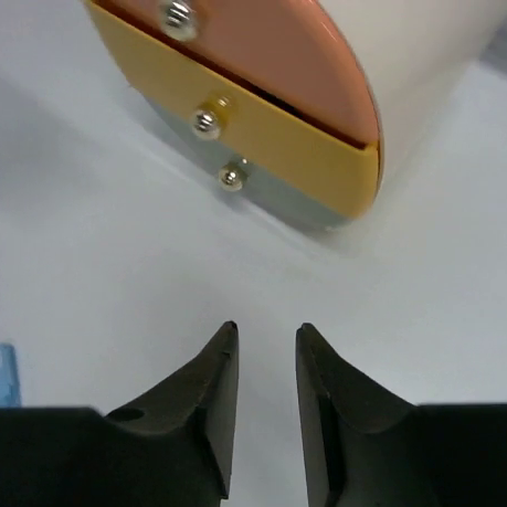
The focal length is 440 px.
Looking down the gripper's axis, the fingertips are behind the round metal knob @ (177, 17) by 147 millimetres.
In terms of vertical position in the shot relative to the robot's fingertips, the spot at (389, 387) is further down.
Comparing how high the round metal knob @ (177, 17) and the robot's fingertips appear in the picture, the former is higher.
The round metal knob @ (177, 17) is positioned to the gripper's left.
